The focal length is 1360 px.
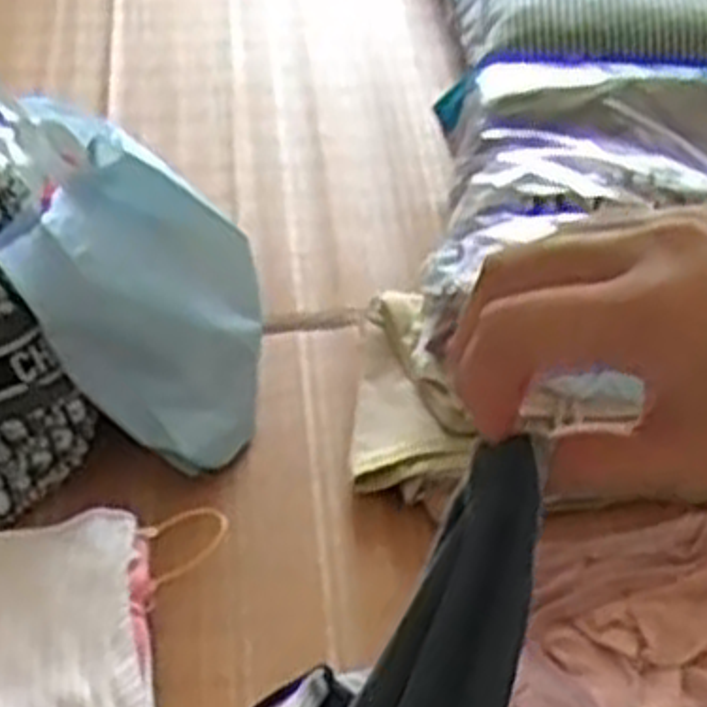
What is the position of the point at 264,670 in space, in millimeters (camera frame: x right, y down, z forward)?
(-80, 282, 1202)

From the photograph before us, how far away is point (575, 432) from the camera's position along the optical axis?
373 mm

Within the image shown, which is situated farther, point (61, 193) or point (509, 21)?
point (509, 21)

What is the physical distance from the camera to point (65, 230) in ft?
4.052

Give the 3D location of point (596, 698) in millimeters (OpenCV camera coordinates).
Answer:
(207, 293, 1126)

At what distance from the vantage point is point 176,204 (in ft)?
4.397

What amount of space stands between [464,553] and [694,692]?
0.841 meters

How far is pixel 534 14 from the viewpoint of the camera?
1.736 metres

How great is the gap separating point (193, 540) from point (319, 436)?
0.180 metres

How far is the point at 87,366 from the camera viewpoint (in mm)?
1299

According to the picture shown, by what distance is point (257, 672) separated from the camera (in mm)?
1201

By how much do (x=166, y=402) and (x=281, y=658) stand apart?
0.933 feet

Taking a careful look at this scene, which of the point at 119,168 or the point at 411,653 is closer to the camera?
the point at 411,653

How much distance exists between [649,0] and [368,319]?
0.564 metres

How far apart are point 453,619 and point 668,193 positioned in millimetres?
1244

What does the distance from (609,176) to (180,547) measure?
0.627 metres

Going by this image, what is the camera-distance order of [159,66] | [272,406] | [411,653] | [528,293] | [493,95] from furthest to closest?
[159,66], [493,95], [272,406], [411,653], [528,293]

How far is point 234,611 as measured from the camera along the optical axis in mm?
1256

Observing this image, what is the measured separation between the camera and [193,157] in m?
1.768

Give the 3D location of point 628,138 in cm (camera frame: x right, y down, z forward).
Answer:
(31.9, -24.6, 160.0)

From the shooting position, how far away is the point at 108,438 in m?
1.345

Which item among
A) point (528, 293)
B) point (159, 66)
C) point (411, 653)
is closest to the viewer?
point (528, 293)
